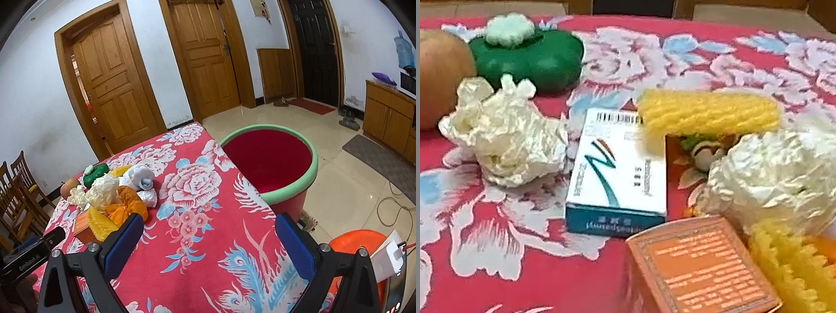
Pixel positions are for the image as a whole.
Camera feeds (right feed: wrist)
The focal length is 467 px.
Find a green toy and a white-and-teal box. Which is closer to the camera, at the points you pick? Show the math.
Green toy: pixel (528, 55), depth ≈ 33.2 cm
White-and-teal box: pixel (619, 180), depth ≈ 23.6 cm
Compare the depths: 23.6 < 33.2
Closer to the camera: white-and-teal box
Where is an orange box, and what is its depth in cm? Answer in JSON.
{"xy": [691, 298], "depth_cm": 15.3}
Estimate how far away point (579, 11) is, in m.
1.843
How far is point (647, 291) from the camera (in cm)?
16.0
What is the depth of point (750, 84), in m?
0.365
